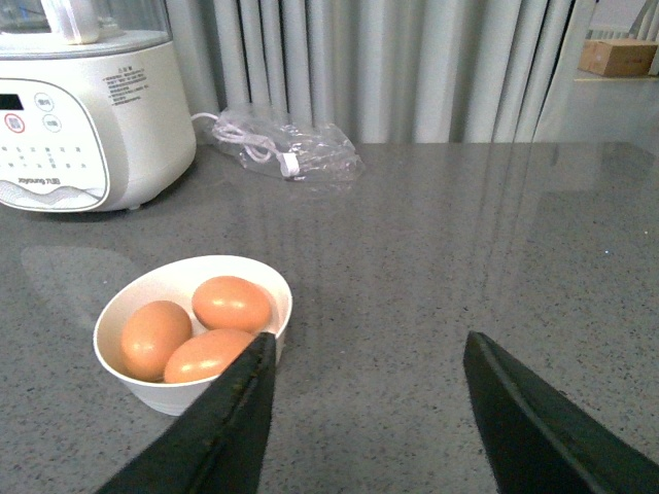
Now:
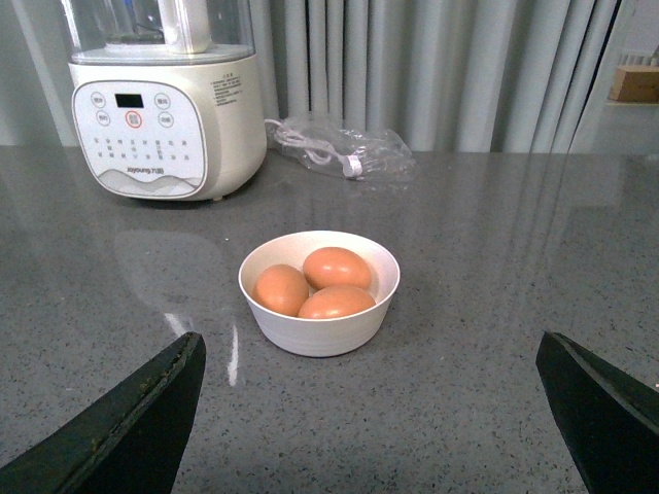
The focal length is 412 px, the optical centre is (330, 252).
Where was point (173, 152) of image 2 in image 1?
[67, 160]
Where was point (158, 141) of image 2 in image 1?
[47, 148]
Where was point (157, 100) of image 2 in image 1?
[37, 101]
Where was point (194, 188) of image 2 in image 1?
[97, 200]
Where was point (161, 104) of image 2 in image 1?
[43, 105]
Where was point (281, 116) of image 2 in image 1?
[220, 109]
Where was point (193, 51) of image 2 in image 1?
[81, 42]
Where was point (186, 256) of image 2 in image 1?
[79, 282]
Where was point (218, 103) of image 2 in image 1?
[116, 102]
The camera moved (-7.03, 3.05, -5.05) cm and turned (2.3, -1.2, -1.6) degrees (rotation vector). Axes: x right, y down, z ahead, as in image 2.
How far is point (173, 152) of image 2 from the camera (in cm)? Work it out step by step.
In image 1: (67, 160)
Lens distortion: small
Without the rotation = (67, 160) rotated by (-2.3, 1.2, 1.6) degrees = (83, 171)
Parallax in x = 83 - 173 = -90 px
Pixels from centre = 83 - 330 = -247 px
Depth = (focal length * move right - pixels from centre * move ahead) / parallax = (412 * (-7.03) - (-247) * (-5.05)) / (-90) = (-2896.36 - 1247.35) / (-90) = -4143.71 / (-90) = 46.0 cm
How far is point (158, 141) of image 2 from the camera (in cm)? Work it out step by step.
In image 1: (47, 148)
Lens distortion: small
Without the rotation = (47, 148) rotated by (-2.3, 1.2, 1.6) degrees = (65, 159)
Parallax in x = 65 - 158 = -93 px
Pixels from centre = 65 - 330 = -265 px
Depth = (focal length * move right - pixels from centre * move ahead) / parallax = (412 * (-7.03) - (-265) * (-5.05)) / (-93) = (-2896.36 - 1338.25) / (-93) = -4234.61 / (-93) = 45.5 cm
